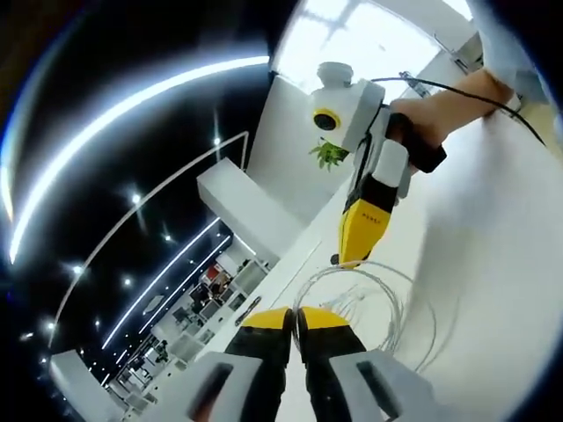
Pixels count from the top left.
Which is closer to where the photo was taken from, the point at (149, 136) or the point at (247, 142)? point at (149, 136)
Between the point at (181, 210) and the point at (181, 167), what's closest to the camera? point at (181, 167)
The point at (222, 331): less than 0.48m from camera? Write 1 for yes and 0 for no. 0
